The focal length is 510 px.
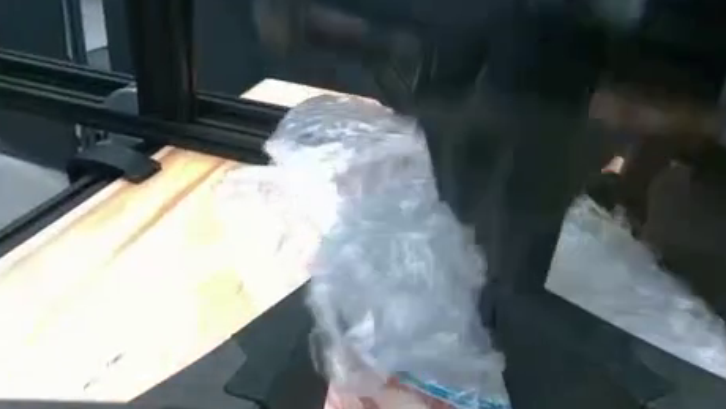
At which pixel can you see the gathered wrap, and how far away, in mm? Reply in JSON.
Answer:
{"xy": [401, 335], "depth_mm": 103}

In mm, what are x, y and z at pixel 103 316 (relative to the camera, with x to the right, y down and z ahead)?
(-123, 53, 245)

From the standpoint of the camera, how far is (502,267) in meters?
0.113

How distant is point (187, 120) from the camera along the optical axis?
0.387 meters

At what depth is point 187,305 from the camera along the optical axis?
257 mm

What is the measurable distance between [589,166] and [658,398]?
0.053 meters

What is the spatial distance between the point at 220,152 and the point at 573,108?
0.328 m

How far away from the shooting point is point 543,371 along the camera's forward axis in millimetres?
82

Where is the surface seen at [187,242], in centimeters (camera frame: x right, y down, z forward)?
(-10.1, 2.2, 29.9)

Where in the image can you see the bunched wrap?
[387,258]

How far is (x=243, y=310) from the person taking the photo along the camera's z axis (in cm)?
25.9

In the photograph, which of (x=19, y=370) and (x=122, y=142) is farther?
(x=122, y=142)

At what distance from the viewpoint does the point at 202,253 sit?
292mm

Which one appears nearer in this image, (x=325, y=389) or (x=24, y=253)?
(x=325, y=389)

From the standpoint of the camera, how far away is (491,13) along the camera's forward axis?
0.266 feet

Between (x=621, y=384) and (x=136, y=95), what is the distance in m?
0.407

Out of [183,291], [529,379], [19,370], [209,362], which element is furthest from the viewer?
[183,291]

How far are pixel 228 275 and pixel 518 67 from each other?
8.87 inches

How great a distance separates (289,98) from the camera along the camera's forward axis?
1.637 feet
